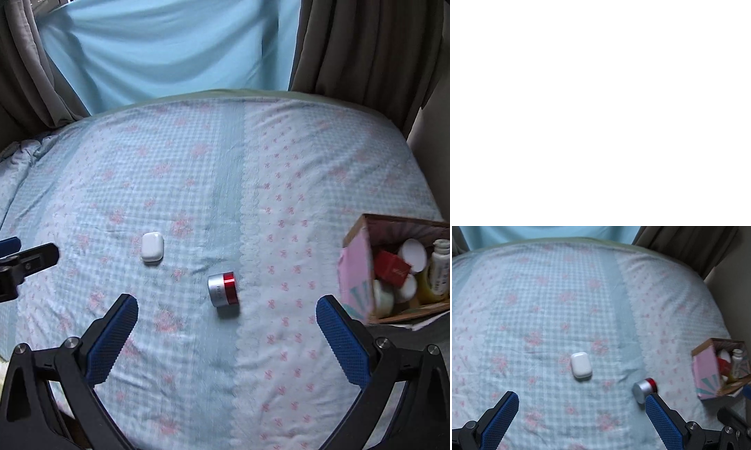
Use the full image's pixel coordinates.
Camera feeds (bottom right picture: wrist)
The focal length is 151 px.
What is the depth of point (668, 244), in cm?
61.3
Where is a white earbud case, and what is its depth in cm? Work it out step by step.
Location: (581, 366)
Edge pixels: (577, 352), (584, 377)
Size in the image = √((584 − 577)² + (377 − 352)²) = 26 px
Real size ≈ 5.9 cm
Depth = focal length × real size / size in the image = 151 × 5.9 / 26 = 34.3 cm
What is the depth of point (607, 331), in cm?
39.4
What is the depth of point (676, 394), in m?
0.349
